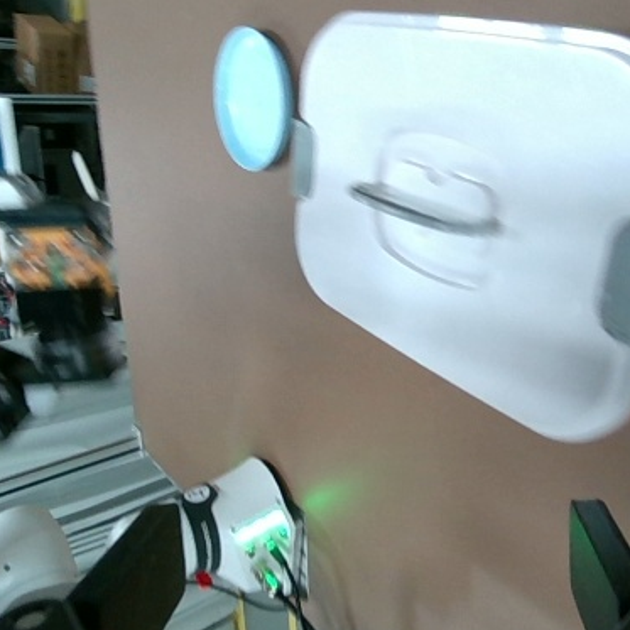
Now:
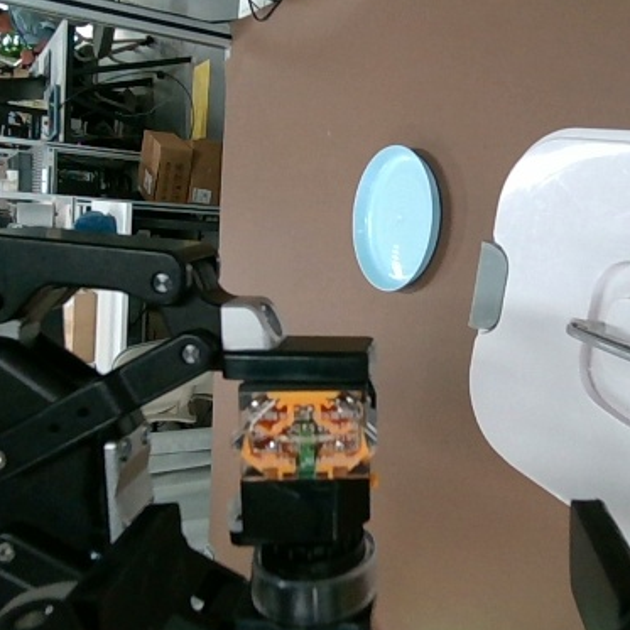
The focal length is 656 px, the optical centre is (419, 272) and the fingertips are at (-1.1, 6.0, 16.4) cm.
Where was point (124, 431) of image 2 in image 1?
out of view
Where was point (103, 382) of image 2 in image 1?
out of view
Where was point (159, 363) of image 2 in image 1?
out of view
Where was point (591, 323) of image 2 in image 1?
[375, 185]
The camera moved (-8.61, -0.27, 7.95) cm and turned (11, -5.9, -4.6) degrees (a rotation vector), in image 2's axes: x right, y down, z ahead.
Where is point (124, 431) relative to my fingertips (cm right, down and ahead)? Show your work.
Same point in image 1: out of view, so can't triangulate
Estimated depth: about 19.5 cm
Right of the camera: about -8.9 cm
Down from the camera: about 4.8 cm
Offset = (right, down, depth) - fingertips = (-8.9, 4.8, 19.5) - (-1.1, 6.0, 16.4) = (-7.8, -1.2, 3.1) cm
If I closed now, would that point be between the fingertips? no
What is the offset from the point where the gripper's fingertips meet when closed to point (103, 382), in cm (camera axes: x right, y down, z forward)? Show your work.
Same point in image 1: out of view, so can't triangulate
Estimated depth: about 18.6 cm
Right of the camera = (x - centre x) * depth / focal length = (103 - 419) * 18.6 / 656 = -9.0 cm
Down from the camera = (y - centre y) * depth / focal length = (382 - 272) * 18.6 / 656 = 3.1 cm
Offset = (right, down, depth) - fingertips = (-9.0, 3.1, 18.6) - (-1.1, 6.0, 16.4) = (-7.9, -2.9, 2.2) cm
If I closed now, would that point be between the fingertips? no
